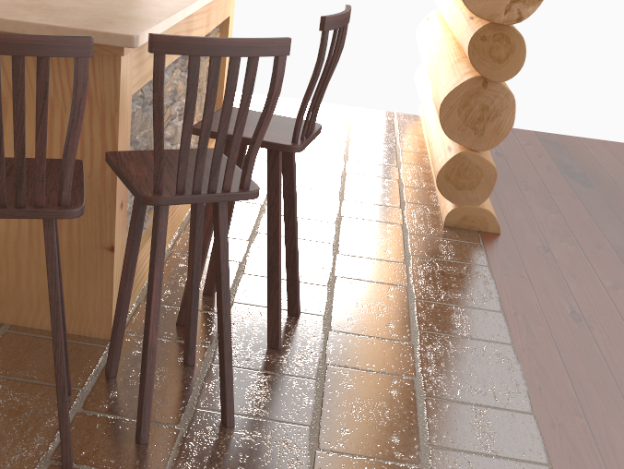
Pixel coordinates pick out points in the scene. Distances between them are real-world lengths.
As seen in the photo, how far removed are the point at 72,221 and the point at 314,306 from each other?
1187 millimetres

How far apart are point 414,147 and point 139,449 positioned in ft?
13.6

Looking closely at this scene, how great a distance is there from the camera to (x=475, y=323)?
3722 millimetres

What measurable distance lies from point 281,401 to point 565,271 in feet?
6.84

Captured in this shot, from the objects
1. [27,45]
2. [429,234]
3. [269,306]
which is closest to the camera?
[27,45]

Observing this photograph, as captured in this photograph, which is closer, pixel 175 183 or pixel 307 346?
pixel 175 183

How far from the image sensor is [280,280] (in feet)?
10.5

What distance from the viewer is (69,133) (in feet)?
6.74

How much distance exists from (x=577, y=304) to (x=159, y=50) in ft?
8.86

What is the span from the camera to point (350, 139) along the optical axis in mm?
6249

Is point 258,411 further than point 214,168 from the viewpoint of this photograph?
Yes

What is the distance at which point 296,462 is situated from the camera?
8.69ft

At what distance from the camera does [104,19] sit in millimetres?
2563

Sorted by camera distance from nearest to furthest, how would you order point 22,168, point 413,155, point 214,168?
point 22,168, point 214,168, point 413,155

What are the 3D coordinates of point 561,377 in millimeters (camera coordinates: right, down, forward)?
(1014, 580, 3386)

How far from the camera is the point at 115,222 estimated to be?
2.99 meters

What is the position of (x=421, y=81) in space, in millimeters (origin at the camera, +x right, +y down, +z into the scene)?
(902, -1259, 6818)

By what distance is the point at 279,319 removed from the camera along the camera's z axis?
3248 millimetres

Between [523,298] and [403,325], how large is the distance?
0.76 meters

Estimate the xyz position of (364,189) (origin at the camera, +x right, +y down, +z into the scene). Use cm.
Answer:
(33, -28, 522)

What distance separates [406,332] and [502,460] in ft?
2.79

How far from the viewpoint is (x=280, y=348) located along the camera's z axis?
3.30 meters
